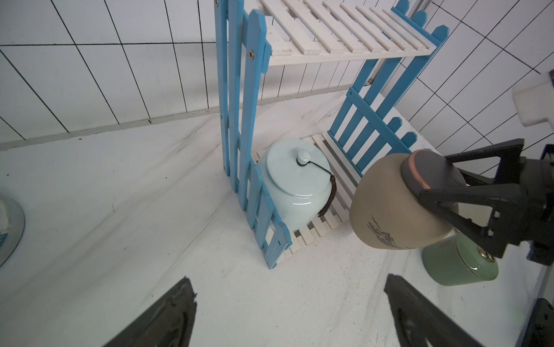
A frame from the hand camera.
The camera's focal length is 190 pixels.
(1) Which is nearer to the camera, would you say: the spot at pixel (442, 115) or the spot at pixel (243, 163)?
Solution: spot at pixel (243, 163)
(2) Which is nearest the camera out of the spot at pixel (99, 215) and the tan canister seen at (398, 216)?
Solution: tan canister seen at (398, 216)
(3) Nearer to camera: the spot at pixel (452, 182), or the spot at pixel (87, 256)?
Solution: spot at pixel (452, 182)
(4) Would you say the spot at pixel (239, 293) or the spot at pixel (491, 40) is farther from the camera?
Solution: spot at pixel (491, 40)
